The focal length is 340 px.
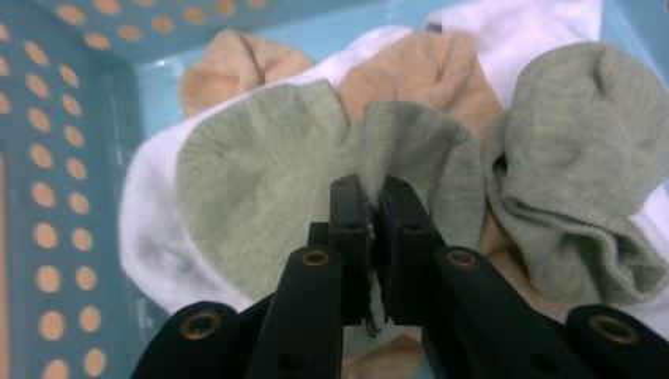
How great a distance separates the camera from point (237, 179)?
0.415 ft

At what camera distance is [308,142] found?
0.133 m

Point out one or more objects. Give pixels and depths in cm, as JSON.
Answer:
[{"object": "green sock", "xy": [254, 180], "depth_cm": 12.9}, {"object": "white sock", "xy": [149, 229], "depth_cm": 12.0}]

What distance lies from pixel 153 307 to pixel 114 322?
0.048 feet

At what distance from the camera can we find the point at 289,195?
0.116 metres

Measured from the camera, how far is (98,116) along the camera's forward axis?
159 millimetres

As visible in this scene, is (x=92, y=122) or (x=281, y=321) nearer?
(x=281, y=321)

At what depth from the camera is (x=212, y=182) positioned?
0.408 ft

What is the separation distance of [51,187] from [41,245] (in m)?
0.023

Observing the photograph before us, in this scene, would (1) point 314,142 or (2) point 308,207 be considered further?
(1) point 314,142

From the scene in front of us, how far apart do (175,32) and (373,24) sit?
0.097 metres

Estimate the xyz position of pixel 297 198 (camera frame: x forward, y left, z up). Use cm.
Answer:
(11.1, 1.2, -0.3)

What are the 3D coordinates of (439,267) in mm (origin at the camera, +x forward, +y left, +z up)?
(69, -21, -16)

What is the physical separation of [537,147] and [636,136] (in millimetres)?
35

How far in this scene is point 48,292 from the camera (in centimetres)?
11.2

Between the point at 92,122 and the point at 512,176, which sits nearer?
the point at 512,176

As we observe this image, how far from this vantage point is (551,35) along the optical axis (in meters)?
0.157

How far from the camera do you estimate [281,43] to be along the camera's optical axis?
17.2 cm
